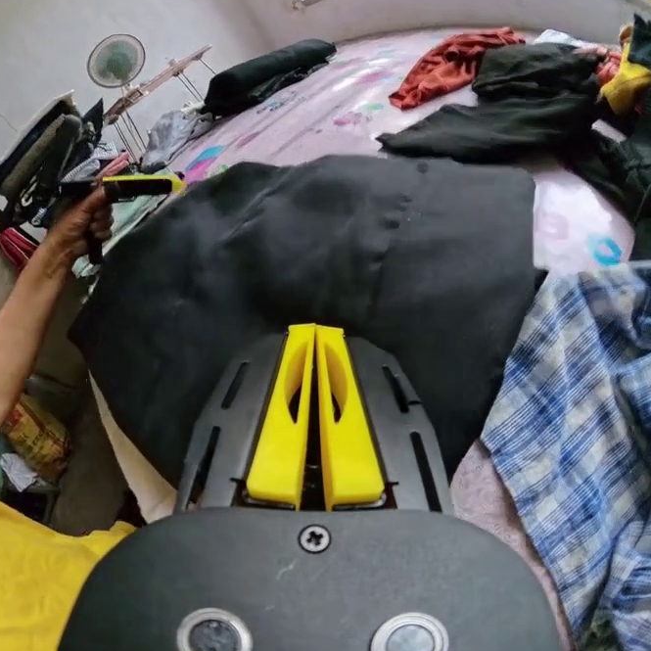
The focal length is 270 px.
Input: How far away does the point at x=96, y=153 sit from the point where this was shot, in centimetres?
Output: It's roughly 67.0 centimetres from the lens.
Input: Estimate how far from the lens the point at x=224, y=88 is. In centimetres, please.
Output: Estimated at 89.3 centimetres.
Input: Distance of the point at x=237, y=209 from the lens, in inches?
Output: That's 14.7 inches.
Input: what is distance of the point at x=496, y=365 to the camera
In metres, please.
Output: The camera is 0.151 metres from the point at x=496, y=365.
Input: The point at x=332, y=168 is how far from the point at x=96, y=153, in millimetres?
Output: Somewhere around 1007 millimetres.
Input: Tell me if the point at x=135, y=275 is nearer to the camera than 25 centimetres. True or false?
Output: False.
